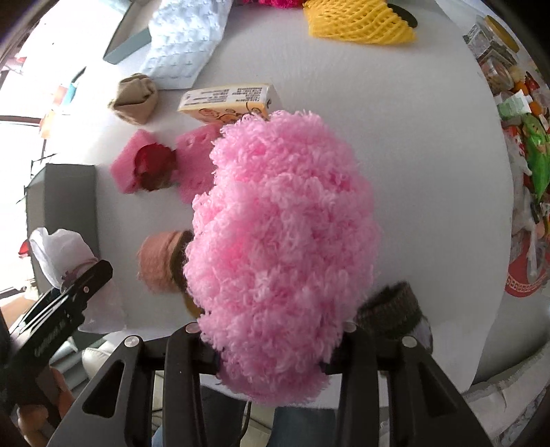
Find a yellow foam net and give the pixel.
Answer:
(361,19)

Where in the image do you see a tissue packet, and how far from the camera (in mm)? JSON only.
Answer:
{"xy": [226, 101], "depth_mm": 122}

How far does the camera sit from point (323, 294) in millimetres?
64

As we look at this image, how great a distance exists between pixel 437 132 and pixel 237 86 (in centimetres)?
16.7

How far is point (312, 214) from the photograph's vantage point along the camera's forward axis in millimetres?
67

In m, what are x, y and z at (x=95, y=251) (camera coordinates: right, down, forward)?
(-0.267, 0.026, 0.241)

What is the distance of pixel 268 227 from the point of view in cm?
6.7

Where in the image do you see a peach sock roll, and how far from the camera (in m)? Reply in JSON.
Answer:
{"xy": [161, 261], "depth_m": 0.166}

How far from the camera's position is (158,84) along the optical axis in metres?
0.19

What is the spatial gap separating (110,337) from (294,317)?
38.1 cm

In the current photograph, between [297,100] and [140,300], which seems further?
[140,300]

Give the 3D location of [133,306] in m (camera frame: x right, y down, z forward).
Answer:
(-0.186, 0.098, 0.231)

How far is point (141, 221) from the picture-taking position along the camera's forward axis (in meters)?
0.21

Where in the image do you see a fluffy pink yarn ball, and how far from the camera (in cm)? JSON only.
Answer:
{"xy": [282, 248], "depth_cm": 6.6}

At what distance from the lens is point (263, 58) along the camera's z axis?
152 mm

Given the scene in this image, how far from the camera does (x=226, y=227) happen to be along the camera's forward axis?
2.72 inches

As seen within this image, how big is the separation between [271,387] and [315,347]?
23 mm

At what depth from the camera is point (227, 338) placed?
66 mm

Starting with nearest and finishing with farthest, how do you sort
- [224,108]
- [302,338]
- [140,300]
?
[302,338] < [224,108] < [140,300]

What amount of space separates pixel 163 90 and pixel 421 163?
11.14 inches

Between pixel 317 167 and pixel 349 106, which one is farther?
pixel 349 106

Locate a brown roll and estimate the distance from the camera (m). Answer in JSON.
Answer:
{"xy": [392, 309], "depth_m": 0.128}
